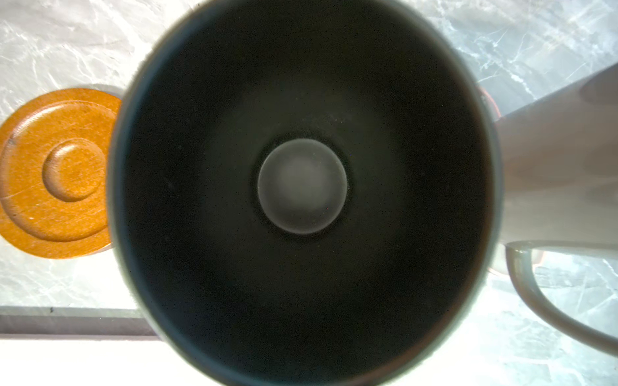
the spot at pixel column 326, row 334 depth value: 70 millimetres
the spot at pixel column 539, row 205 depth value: 104 millimetres
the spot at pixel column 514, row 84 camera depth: 196 millimetres
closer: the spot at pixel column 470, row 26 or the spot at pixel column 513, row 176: The spot at pixel column 513, row 176
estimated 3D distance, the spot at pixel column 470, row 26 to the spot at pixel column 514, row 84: 60 millimetres
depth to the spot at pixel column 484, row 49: 196 millimetres
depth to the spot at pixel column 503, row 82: 195 millimetres
